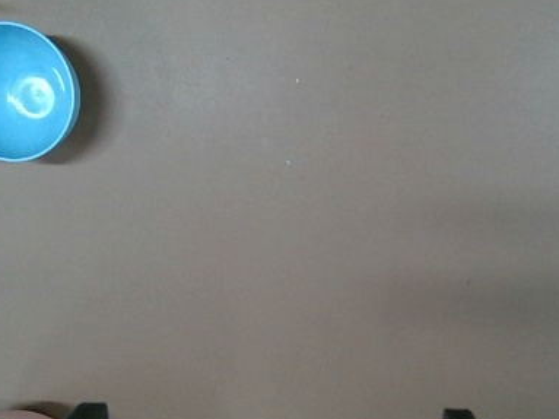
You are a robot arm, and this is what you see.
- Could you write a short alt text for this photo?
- A mostly bare grey-brown surface seen from above, with a shiny bowl at the upper left edge.
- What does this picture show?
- It shows a glossy blue bowl partly cut off at the left edge of a plain, mostly empty surface, with small dark tips poking in at the bottom.
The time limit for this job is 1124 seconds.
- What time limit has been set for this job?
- 1124 seconds
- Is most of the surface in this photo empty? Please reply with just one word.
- Yes
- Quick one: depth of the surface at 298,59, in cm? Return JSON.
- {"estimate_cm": 59.7}
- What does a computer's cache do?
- A cache keeps frequently used data close at hand so it can be fetched more quickly.
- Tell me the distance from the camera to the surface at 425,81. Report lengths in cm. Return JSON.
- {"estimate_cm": 58.7}
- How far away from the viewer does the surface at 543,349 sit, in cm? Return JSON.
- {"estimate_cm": 61.1}
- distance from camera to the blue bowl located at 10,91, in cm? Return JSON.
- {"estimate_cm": 61.5}
